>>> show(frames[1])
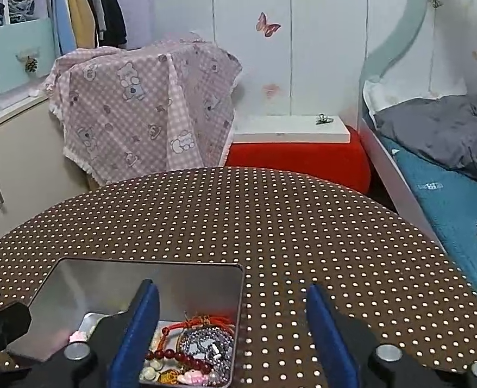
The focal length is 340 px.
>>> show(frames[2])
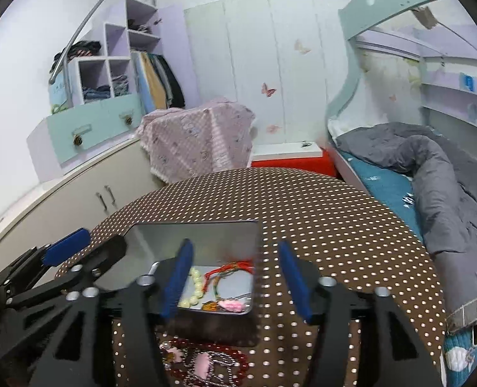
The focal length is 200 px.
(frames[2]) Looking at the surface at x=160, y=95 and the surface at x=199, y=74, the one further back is the surface at x=199, y=74.
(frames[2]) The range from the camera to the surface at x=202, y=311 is 101 mm.
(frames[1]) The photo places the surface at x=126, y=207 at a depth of 416 mm.
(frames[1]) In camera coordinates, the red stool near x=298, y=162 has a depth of 1516 mm.
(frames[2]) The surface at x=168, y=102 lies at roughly 1321 mm from the camera.
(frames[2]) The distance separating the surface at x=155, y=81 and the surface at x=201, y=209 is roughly 1287 mm.
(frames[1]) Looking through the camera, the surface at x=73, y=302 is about 241 mm away.
